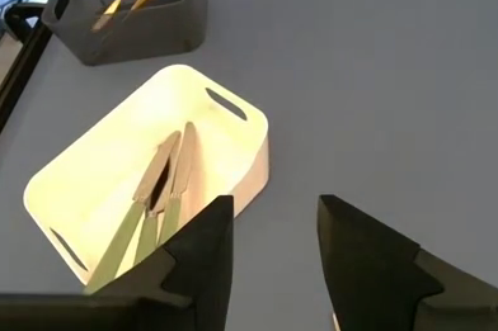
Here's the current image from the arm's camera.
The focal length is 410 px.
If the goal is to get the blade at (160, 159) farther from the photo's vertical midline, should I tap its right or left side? right
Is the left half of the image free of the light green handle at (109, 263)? no
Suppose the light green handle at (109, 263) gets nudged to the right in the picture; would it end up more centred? yes
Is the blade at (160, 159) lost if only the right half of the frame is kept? yes
